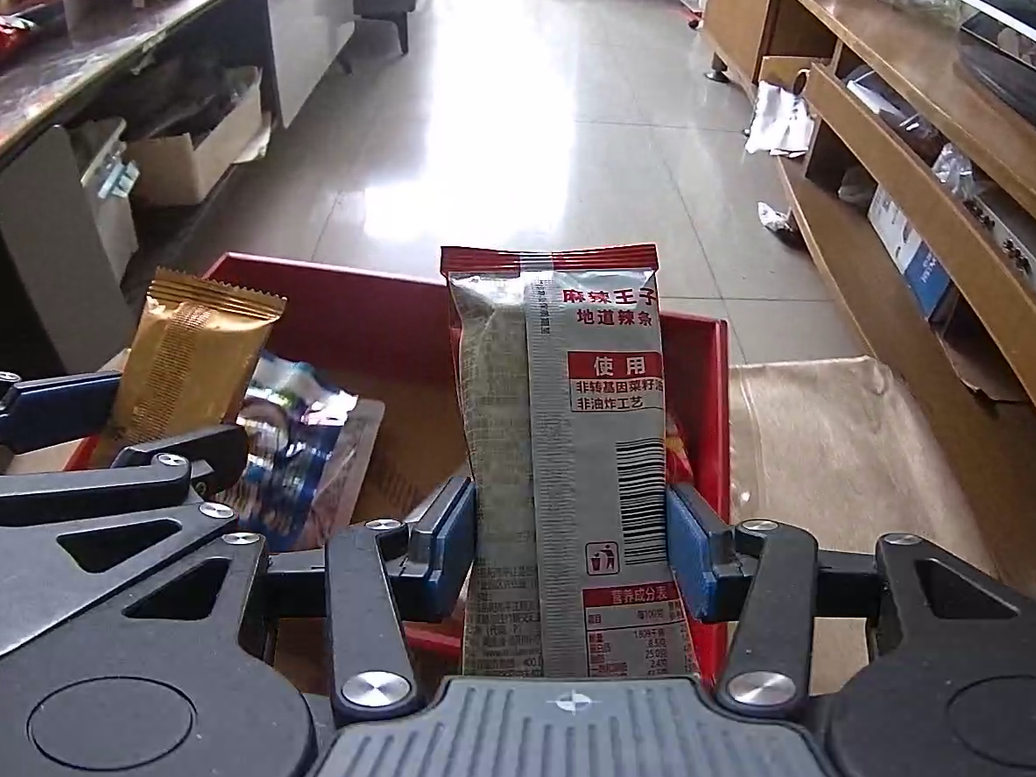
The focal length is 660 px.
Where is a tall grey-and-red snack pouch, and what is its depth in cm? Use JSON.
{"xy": [572, 589], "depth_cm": 12.9}
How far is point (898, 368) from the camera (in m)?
0.627
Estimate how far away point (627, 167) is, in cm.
114.3
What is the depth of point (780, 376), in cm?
37.8
